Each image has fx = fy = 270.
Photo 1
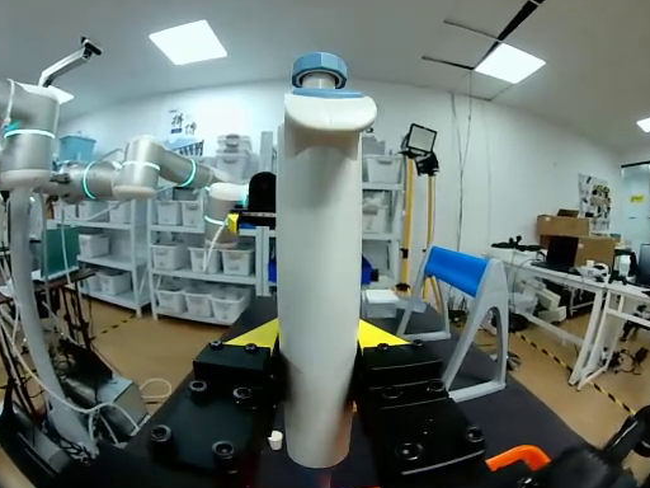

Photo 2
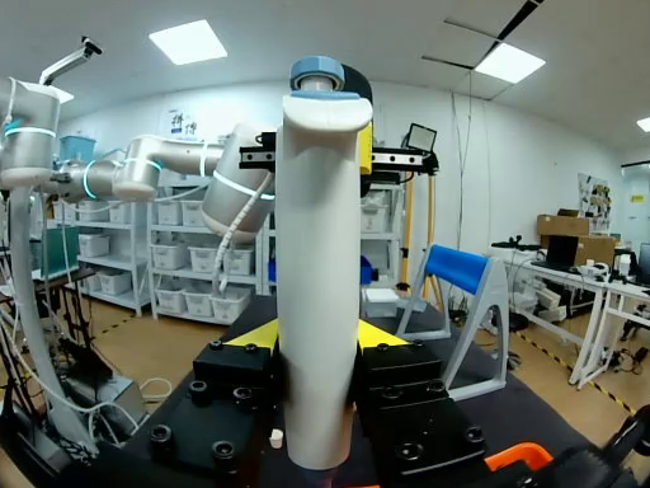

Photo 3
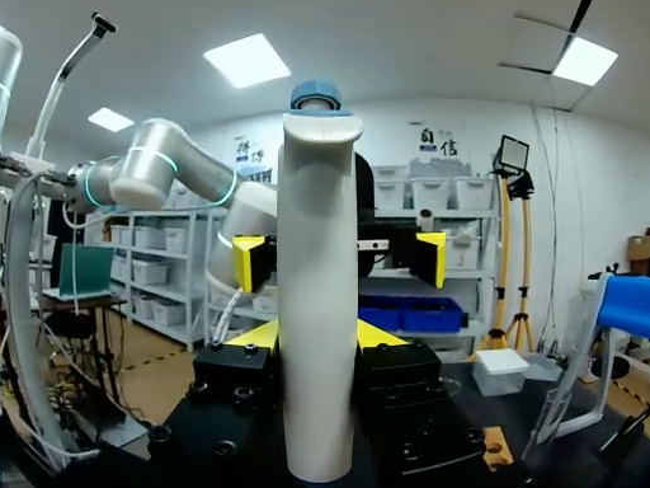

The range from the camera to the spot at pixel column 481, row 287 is 1.98 m.
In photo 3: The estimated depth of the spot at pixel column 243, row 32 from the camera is 1.50 m.
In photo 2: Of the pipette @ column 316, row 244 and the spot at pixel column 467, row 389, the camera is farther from the spot at pixel column 467, row 389.
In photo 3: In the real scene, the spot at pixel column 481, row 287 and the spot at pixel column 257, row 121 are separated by 2.91 m, point to point.
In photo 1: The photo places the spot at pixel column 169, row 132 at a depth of 2.61 m.
